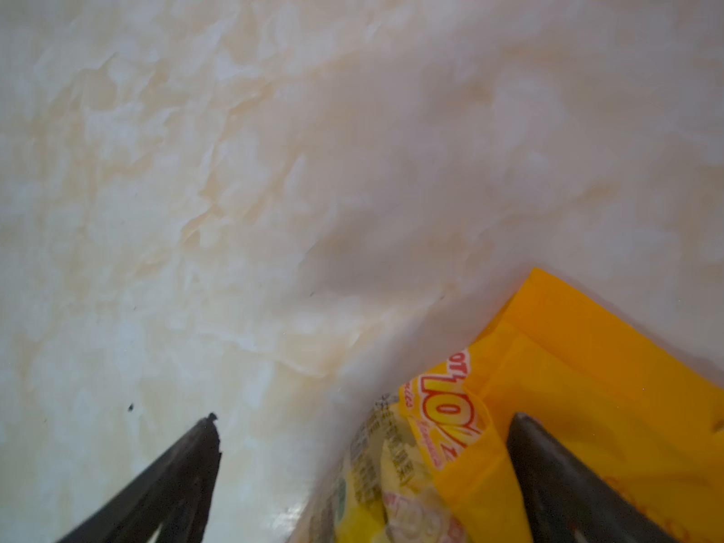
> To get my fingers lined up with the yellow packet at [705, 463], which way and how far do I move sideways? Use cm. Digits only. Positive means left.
-10.9
